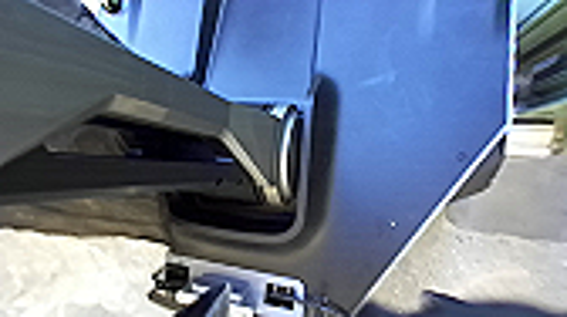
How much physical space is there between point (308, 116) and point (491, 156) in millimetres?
220

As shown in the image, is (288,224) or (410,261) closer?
(288,224)

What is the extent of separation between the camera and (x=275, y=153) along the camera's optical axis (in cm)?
31.2

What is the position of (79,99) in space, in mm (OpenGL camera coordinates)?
(-85, 25, -129)

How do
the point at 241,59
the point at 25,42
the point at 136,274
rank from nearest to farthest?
the point at 25,42, the point at 241,59, the point at 136,274

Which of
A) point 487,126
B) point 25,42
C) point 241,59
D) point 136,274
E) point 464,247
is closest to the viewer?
point 25,42

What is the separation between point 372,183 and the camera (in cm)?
36.6

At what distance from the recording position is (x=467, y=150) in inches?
13.67

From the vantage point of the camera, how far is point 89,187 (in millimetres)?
148

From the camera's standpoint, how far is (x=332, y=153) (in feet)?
1.248

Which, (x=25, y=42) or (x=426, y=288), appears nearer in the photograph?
(x=25, y=42)

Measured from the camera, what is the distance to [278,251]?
0.385m

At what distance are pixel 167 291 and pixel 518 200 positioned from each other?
2.141ft

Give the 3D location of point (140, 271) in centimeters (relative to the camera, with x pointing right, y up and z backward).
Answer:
(-40.1, -31.7, -86.1)

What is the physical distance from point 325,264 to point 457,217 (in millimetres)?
400

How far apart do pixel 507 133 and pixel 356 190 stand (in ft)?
0.577

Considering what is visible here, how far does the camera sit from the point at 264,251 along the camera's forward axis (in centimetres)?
39.0

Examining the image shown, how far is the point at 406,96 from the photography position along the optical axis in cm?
37.1

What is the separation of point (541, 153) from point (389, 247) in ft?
1.487

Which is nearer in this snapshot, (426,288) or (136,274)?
(426,288)

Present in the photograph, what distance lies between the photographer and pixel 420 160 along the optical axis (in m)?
0.358

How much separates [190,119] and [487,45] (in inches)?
13.95

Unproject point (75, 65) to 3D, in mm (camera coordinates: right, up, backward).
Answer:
(-86, 39, -127)
